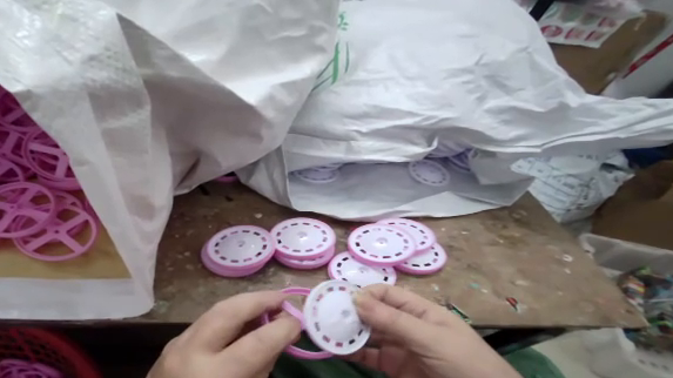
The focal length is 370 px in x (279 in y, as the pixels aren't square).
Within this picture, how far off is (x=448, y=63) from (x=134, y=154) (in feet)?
1.154

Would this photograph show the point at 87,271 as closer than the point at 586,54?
Yes

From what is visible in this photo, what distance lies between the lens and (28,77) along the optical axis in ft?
0.417

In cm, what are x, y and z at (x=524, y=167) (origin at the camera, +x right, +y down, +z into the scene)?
(49.2, -6.6, 114.3)

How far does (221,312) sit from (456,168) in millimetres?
459

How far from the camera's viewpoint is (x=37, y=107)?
0.129m

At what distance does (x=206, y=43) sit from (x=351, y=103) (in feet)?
0.680

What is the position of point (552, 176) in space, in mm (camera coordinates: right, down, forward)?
(581, -35, 1177)

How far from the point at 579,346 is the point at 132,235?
1558mm

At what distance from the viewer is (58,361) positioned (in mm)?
519

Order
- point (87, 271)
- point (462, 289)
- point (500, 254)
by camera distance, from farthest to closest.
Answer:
point (500, 254), point (462, 289), point (87, 271)

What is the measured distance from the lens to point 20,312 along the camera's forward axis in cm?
22.9

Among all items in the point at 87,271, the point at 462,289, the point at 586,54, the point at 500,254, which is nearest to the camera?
the point at 87,271

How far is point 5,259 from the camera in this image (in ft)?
0.818

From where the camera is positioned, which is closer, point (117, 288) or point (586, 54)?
point (117, 288)

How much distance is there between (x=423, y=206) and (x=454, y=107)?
0.457ft

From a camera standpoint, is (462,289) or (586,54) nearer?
(462,289)

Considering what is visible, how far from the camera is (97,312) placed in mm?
257

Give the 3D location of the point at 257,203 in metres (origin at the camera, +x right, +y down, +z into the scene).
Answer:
(-0.093, 0.022, 0.426)

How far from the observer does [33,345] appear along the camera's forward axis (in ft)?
1.622

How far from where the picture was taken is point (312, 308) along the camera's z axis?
0.217 m

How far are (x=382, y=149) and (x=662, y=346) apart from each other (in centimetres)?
161.8

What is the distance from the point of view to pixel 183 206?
0.395m
